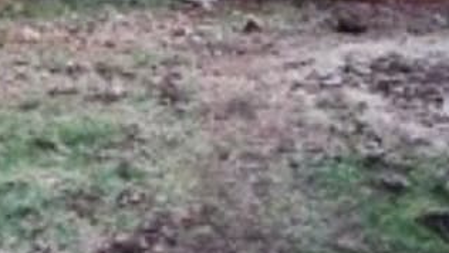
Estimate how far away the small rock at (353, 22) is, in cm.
769.9
